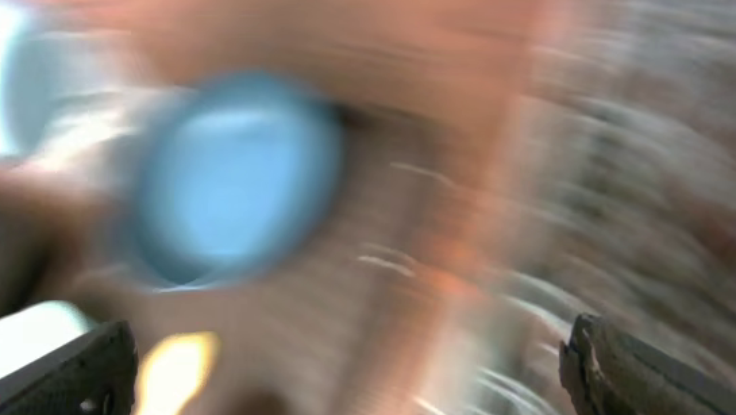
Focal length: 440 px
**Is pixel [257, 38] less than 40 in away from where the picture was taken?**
Yes

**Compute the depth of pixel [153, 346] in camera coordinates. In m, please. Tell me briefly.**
The distance between the lens and pixel [153, 346] is 0.372 m.

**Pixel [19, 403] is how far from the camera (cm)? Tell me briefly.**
The estimated depth of pixel [19, 403] from the camera is 6.0 cm.

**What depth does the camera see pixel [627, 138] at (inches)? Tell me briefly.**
The range from the camera to pixel [627, 138] is 12.2 in.

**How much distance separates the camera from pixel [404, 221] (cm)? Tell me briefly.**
From where the picture was taken, pixel [404, 221] is about 34.3 cm away.

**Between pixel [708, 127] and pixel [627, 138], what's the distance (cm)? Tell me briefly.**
Measured point to point, pixel [708, 127] and pixel [627, 138] are 4.4 cm apart.

